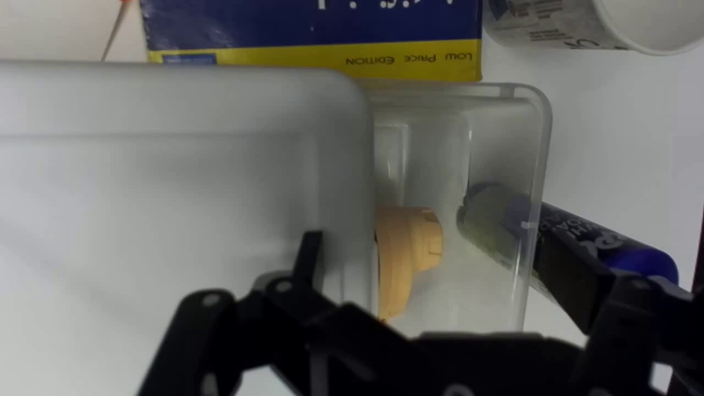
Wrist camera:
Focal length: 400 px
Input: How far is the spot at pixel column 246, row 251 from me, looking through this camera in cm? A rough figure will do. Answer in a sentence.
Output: The picture puts the spot at pixel column 246, row 251 at a depth of 15 centimetres.
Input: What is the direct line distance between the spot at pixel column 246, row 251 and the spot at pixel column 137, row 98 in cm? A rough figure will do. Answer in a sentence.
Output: The distance separating the spot at pixel column 246, row 251 and the spot at pixel column 137, row 98 is roughly 6 centimetres.
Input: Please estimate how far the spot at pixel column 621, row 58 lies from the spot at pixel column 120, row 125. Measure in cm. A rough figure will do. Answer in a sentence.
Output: A string stretched from the spot at pixel column 621, row 58 to the spot at pixel column 120, row 125 would measure 35 centimetres.
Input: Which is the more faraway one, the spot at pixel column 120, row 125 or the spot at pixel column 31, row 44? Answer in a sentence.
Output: Of the spot at pixel column 120, row 125 and the spot at pixel column 31, row 44, the more remote from the camera is the spot at pixel column 31, row 44.
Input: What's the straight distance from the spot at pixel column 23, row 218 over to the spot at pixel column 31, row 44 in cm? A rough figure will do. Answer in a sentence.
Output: The vector from the spot at pixel column 23, row 218 to the spot at pixel column 31, row 44 has a length of 14 centimetres.
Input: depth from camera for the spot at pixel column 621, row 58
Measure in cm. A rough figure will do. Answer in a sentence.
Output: In camera coordinates, the spot at pixel column 621, row 58 has a depth of 32 centimetres.
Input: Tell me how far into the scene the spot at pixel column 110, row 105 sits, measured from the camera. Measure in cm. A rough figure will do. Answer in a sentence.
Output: The picture puts the spot at pixel column 110, row 105 at a depth of 13 centimetres.
